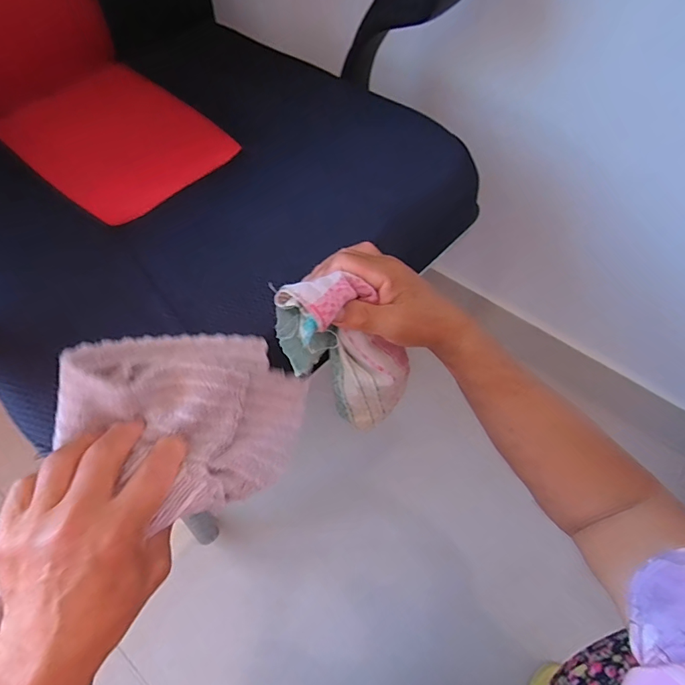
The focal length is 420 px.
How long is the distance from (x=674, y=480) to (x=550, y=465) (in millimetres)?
594

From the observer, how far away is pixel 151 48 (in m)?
0.659

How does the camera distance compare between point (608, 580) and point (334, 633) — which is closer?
point (608, 580)

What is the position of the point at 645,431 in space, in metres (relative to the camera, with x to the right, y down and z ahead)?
(0.522, 0.153, 0.725)

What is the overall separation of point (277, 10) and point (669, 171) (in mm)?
643

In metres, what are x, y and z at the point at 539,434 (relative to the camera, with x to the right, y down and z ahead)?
(0.160, 0.074, 0.340)

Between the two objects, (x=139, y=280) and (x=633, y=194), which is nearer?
(x=139, y=280)

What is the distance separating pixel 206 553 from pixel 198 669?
0.144m

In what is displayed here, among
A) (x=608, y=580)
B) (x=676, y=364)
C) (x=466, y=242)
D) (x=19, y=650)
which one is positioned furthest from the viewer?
(x=466, y=242)

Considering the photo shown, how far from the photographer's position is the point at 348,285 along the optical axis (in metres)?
0.308

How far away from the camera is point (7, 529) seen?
0.224 metres

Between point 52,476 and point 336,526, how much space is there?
0.559m

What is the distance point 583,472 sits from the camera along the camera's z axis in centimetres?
33.3

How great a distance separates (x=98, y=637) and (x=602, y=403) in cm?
79.2

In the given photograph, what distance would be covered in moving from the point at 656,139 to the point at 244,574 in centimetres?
72.1

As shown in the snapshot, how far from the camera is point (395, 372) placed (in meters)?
0.355

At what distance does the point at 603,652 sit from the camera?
319mm

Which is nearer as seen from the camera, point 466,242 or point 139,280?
point 139,280

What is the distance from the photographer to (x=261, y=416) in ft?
1.042

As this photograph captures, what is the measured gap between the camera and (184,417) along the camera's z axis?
0.283 m

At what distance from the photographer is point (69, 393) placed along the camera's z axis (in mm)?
266

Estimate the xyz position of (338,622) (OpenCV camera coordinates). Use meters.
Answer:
(-0.006, 0.419, 0.630)

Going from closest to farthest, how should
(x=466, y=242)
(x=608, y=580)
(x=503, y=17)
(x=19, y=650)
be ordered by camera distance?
1. (x=19, y=650)
2. (x=608, y=580)
3. (x=503, y=17)
4. (x=466, y=242)
